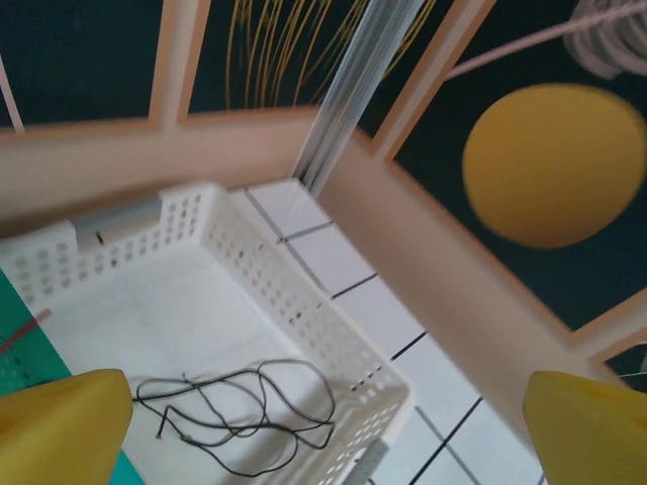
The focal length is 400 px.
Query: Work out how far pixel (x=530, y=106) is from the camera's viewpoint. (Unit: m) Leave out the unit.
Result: 0.426
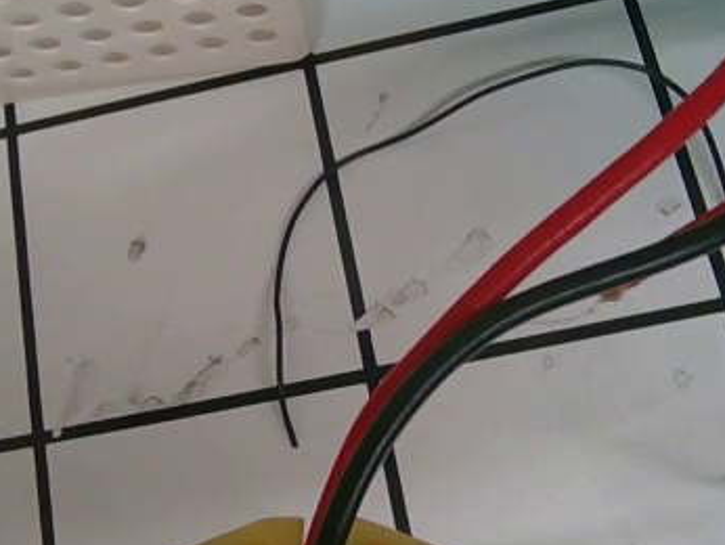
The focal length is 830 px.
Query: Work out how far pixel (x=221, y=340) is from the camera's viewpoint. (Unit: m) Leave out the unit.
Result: 0.240
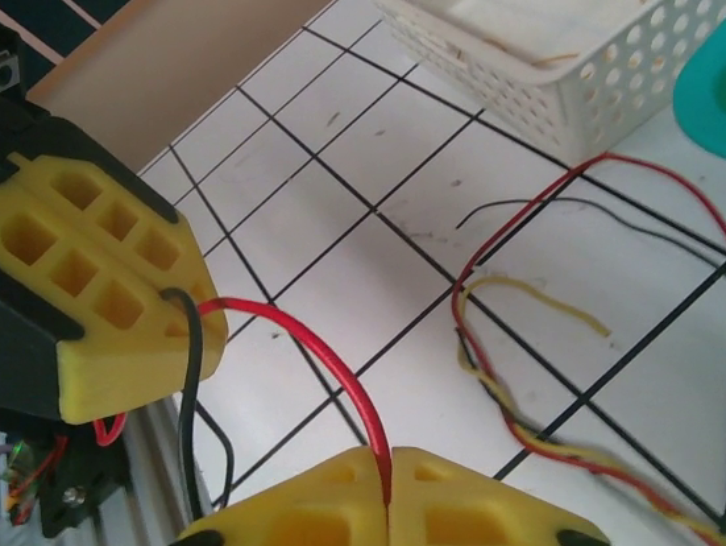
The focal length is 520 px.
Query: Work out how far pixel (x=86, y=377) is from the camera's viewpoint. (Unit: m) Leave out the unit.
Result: 0.116
